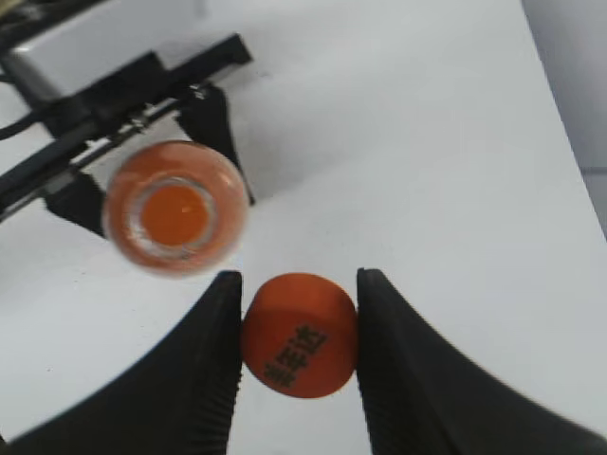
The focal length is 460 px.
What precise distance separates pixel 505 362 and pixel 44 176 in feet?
1.386

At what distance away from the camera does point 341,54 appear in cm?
40.2

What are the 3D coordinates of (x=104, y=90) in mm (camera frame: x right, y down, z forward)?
(-88, -53, 207)

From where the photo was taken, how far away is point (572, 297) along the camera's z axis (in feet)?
1.535

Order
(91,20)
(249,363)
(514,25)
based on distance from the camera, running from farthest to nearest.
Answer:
(514,25), (91,20), (249,363)

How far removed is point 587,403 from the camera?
18.74 inches

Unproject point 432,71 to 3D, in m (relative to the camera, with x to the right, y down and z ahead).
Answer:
(0.115, -0.126, 0.423)

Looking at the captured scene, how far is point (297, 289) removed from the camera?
0.109m

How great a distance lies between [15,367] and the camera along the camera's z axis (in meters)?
0.343

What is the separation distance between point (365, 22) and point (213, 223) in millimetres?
308

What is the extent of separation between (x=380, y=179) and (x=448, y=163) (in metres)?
0.068

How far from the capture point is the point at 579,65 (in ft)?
1.710

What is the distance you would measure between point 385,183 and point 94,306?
0.258 metres

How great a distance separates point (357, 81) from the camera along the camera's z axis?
406mm

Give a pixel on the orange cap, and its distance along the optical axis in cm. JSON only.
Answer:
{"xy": [301, 334], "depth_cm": 10.5}

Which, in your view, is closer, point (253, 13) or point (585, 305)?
point (253, 13)

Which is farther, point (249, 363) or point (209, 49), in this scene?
point (209, 49)

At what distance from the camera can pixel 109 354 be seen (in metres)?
0.359
